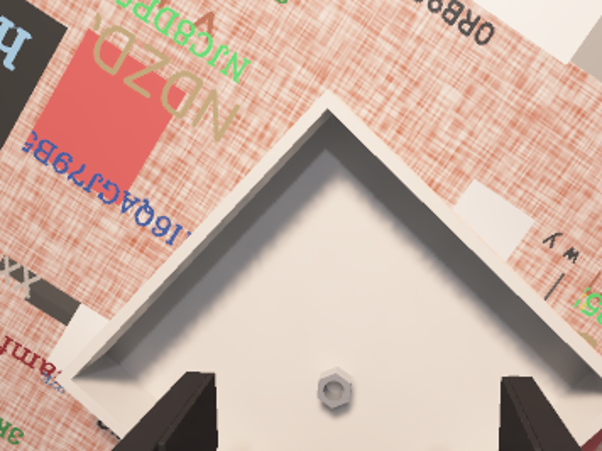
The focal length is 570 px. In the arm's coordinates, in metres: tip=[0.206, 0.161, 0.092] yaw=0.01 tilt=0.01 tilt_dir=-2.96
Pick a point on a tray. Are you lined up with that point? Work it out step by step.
Tray: at (369, 316)
Spot straight below the gripper: (374, 287)
Offset right in the image ≈ -0.002 m
Offset up in the image ≈ -0.015 m
Image right, in the arm's axes = (cos(yaw), sin(yaw)) = (cos(0.01), sin(0.01)) = (1.000, 0.010)
Image up, in the arm's axes = (-sin(yaw), cos(yaw)) = (-0.010, 1.000)
Move = offset right * image right + offset up * image up = -0.002 * (1.000, 0.010) + (-0.015) * (-0.010, 1.000) = (-0.002, -0.015) m
Goal = tip + move = (0.206, 0.161) + (-0.002, -0.015) = (0.204, 0.146) m
Distance to move = sqrt((-0.002)^2 + (-0.015)^2) = 0.015 m
Lined up (within 0.02 m)? 0.015 < 0.02, so yes
